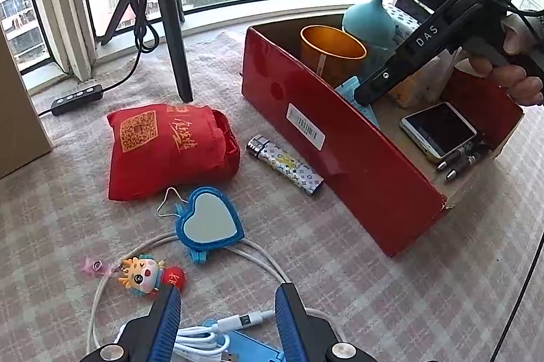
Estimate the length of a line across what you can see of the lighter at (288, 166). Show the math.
Actual size ≈ 8.3 cm
Endpoints: (249, 140), (319, 187)
Apparent size = √((319 - 249)² + (187 - 140)²) = 84 px
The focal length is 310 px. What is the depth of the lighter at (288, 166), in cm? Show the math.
Distance = focal length × actual size / apparent size = 310 × 8.3 / 84 = 30.6 cm
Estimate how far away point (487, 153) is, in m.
0.327
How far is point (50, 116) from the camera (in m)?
0.336
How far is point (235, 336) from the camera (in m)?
0.214
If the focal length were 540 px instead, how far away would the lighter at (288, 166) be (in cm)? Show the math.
Distance = focal length × actual size / apparent size = 540 × 8.3 / 84 = 53.4 cm
